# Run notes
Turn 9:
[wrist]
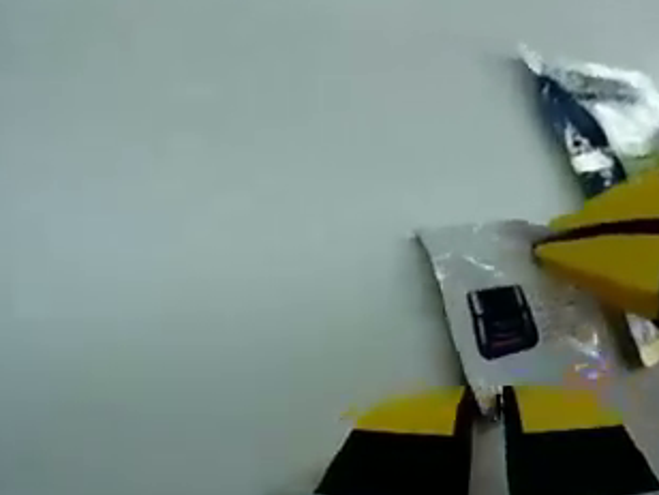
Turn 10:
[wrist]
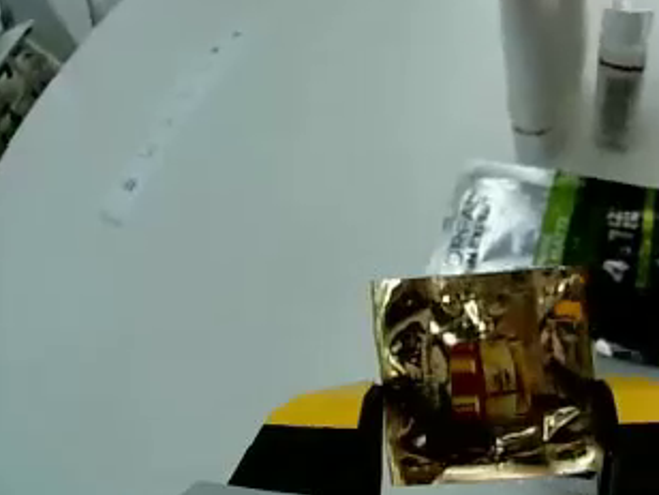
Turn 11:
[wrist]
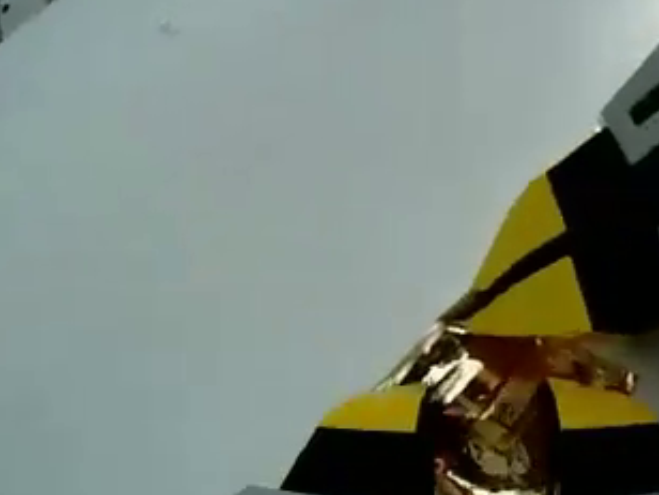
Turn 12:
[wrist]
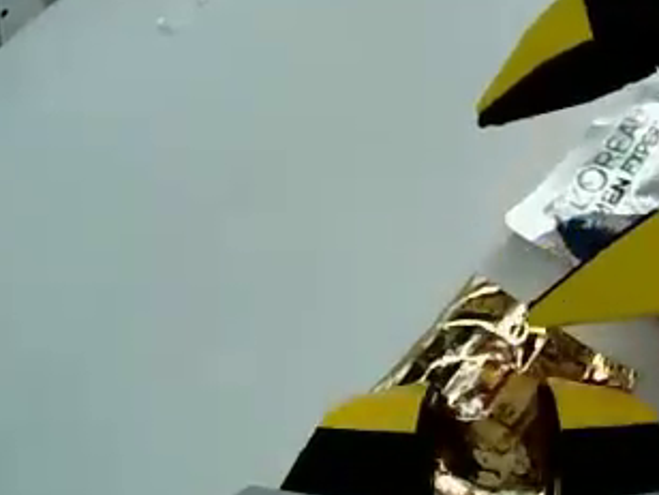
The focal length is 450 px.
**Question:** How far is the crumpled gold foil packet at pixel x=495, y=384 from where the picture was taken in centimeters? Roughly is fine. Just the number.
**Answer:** 12

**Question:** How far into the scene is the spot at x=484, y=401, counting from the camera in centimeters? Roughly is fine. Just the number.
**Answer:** 12

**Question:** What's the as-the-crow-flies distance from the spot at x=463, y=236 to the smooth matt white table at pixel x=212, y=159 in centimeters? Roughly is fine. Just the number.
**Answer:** 13

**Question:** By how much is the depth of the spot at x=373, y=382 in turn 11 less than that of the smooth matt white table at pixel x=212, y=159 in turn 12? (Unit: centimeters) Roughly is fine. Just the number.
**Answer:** 8

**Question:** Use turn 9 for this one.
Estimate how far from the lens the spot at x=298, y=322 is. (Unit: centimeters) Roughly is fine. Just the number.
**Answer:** 12

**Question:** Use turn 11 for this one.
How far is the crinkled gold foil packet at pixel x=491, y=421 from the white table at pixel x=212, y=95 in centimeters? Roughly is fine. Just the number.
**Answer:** 23

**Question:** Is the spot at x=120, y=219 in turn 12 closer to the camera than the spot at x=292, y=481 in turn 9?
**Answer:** no

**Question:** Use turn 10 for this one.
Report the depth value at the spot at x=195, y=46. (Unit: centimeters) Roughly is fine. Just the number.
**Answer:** 56

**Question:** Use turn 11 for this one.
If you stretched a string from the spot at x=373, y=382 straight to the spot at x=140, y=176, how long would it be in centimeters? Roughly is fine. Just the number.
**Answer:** 17

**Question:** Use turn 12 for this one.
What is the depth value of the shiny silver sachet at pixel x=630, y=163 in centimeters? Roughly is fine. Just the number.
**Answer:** 15

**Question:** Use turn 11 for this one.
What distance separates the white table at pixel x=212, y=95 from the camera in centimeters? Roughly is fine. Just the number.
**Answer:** 26

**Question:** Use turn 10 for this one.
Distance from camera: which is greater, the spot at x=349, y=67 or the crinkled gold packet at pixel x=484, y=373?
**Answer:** spot at x=349, y=67

